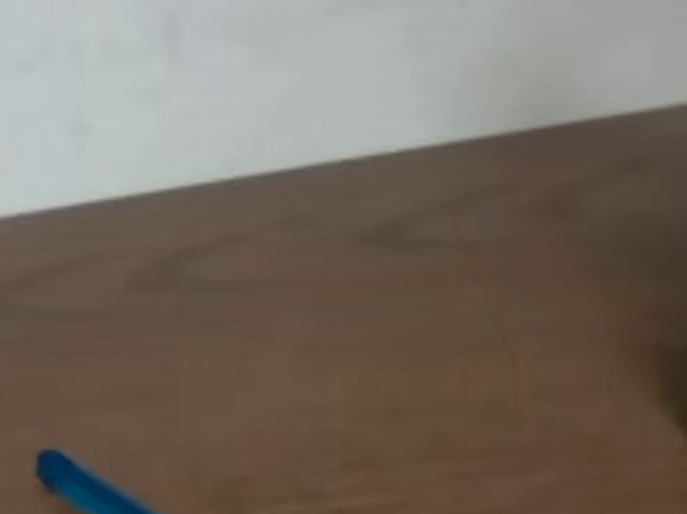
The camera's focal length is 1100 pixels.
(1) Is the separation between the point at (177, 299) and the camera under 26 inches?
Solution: yes
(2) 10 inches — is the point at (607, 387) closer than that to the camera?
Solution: no
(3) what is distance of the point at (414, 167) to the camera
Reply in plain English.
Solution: The photo places the point at (414, 167) at a depth of 24.7 inches.
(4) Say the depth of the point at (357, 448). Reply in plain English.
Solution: The range from the camera to the point at (357, 448) is 15.9 inches.
